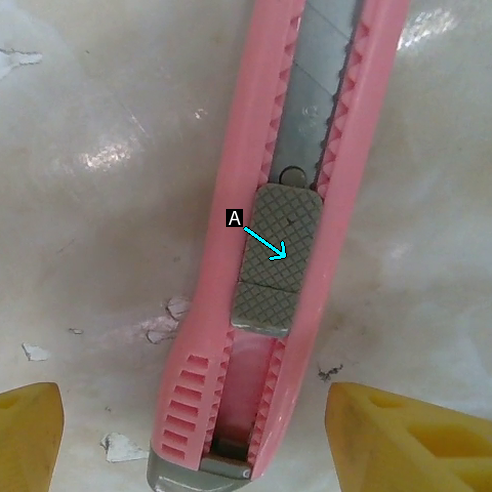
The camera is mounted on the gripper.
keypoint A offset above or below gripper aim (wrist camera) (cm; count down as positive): -3.5
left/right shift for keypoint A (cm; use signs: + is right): 1.8
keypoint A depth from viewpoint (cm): 8.2
